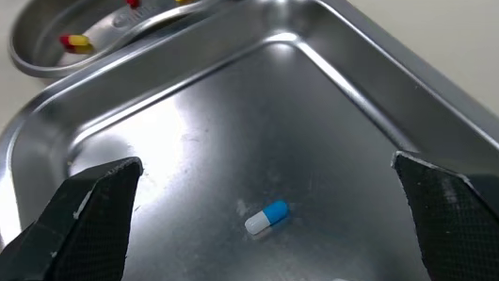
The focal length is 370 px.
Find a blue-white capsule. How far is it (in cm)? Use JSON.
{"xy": [275, 212], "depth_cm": 16.8}
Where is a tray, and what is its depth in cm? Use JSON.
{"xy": [85, 3], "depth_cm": 29.6}
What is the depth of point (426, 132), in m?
0.170
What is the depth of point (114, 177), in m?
0.083
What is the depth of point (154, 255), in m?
0.168
